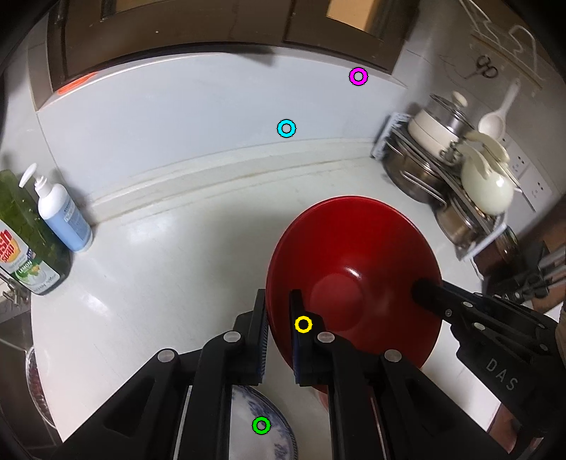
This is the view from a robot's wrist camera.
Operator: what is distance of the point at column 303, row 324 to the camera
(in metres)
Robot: About 0.081 m
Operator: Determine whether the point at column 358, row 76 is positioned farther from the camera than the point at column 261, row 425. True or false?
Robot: True
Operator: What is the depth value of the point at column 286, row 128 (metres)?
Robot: About 0.381 m
